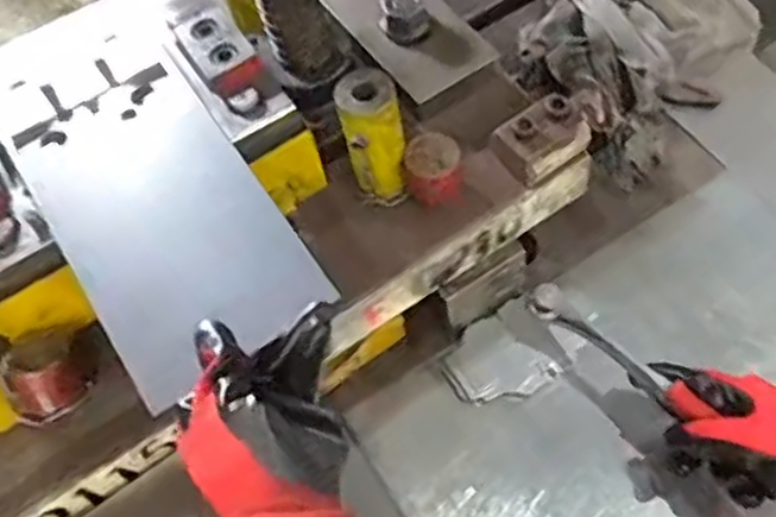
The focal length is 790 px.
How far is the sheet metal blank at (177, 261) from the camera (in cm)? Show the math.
Endpoints: (85, 101), (249, 347)
True size ≈ 18.3 cm
Size in pixels = √((249 − 85)² + (347 − 101)²) = 296 px
Distance = focal length × true size / size in pixels = 790 × 18.3 / 296 = 48.8 cm
